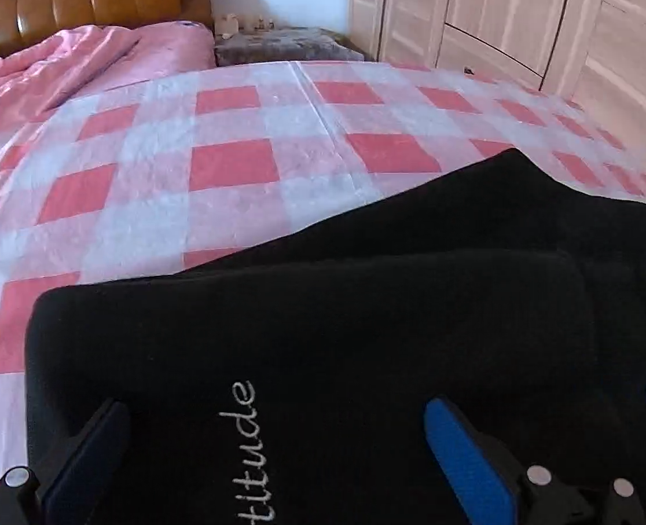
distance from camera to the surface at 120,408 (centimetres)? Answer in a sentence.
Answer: From the lens, the surface at 120,408 is about 8.2 centimetres away.
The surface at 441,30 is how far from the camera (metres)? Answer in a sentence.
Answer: Seen from the camera, the surface at 441,30 lies at a depth of 0.796 metres.
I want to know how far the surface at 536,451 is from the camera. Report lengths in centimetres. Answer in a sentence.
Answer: The surface at 536,451 lies at roughly 9.1 centimetres from the camera.
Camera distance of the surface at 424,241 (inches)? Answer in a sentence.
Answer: In this image, the depth of the surface at 424,241 is roughly 6.2 inches.
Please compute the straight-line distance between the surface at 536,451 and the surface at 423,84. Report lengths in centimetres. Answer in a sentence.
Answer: Measured in 3D, the distance from the surface at 536,451 to the surface at 423,84 is 36.5 centimetres.
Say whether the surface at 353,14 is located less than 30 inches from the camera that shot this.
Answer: no
